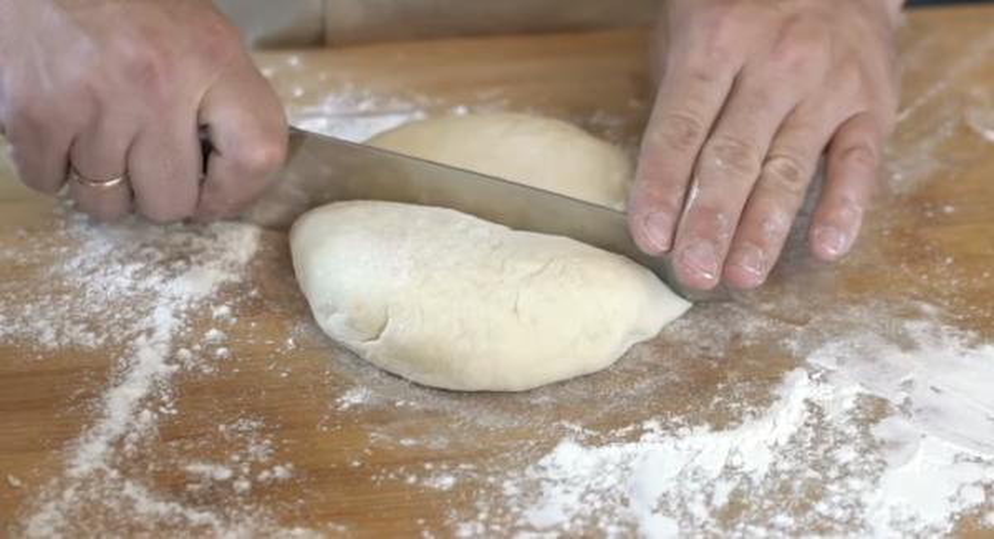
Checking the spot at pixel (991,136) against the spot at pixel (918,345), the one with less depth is the spot at pixel (918,345).
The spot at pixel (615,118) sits 35in from the camera.
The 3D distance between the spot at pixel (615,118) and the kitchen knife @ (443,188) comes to 6in.
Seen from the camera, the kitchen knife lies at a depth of 31in.
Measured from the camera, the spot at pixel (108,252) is 32in away.
